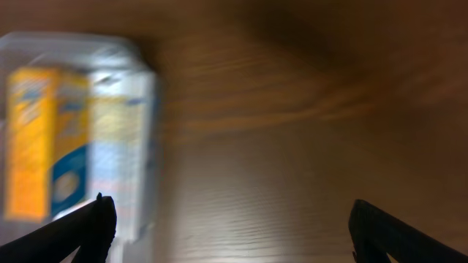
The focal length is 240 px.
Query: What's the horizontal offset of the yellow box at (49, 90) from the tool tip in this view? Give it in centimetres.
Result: 17.2 left
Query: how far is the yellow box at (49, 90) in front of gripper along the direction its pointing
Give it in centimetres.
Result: 14.2
